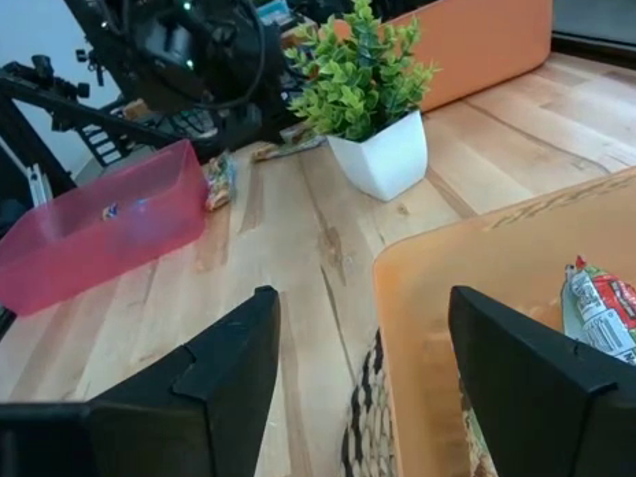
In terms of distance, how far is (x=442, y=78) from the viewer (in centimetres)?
51.2

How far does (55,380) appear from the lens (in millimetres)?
389

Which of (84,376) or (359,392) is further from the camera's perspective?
(84,376)

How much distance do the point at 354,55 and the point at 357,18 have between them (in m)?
0.03

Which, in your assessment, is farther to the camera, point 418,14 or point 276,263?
point 418,14

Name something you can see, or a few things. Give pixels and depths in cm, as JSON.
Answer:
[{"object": "orange tray", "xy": [513, 266], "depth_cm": 23.4}]

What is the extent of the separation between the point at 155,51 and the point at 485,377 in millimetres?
423

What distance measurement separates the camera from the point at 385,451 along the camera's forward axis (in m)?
0.22

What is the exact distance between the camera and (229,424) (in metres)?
0.07

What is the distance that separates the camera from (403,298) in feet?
0.78

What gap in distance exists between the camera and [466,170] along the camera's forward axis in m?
0.40

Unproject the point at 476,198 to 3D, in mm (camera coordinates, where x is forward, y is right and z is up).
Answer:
(363, 131, 34)

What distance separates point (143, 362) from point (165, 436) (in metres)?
0.34

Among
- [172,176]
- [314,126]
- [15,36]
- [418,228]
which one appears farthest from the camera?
[15,36]

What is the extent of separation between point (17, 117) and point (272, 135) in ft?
1.21

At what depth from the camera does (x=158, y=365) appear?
7.0cm

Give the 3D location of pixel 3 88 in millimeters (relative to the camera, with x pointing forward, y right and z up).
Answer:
(632, -442, 211)

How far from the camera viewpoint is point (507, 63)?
0.51 meters
